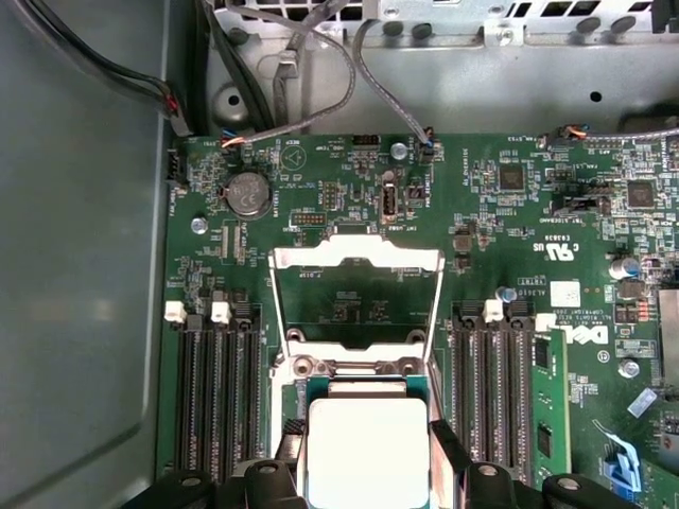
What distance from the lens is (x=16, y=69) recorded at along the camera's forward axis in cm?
11.5

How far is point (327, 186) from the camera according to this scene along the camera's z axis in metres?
0.198

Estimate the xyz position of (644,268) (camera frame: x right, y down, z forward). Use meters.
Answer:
(0.137, 0.004, 0.187)

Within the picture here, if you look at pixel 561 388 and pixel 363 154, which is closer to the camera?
pixel 561 388

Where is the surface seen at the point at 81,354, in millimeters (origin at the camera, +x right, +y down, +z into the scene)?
(-90, 33, 144)

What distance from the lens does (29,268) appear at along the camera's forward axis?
0.120 meters

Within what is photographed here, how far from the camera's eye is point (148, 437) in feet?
0.612

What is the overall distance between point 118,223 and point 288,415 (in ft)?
0.355

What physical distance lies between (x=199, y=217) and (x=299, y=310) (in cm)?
6.5

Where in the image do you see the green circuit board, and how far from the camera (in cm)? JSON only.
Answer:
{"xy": [509, 211], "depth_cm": 19.3}

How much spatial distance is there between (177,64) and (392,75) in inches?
4.28

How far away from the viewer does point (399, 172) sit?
0.197 m

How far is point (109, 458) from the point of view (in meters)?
0.160

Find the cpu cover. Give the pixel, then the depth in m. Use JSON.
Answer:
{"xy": [355, 252], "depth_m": 0.145}

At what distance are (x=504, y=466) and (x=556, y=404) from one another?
0.040 m

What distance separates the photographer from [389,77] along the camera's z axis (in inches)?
8.52

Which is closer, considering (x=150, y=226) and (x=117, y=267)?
(x=117, y=267)

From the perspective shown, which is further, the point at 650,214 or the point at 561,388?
the point at 650,214

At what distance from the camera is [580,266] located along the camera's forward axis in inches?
7.44
